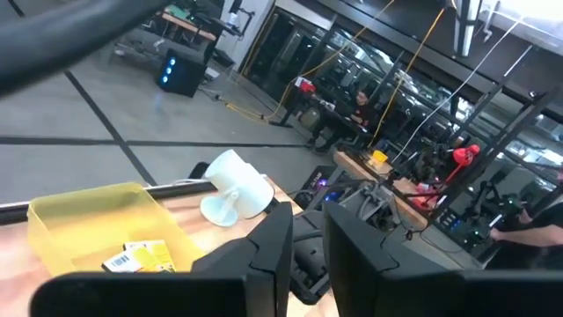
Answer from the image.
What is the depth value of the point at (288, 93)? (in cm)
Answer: 472.0 centimetres
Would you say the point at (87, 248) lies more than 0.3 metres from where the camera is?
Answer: yes
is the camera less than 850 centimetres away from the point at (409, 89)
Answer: yes
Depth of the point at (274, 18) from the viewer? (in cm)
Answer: 472.6 centimetres
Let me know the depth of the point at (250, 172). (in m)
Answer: 0.683 metres
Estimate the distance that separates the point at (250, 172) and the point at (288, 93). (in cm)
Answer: 420.0 centimetres
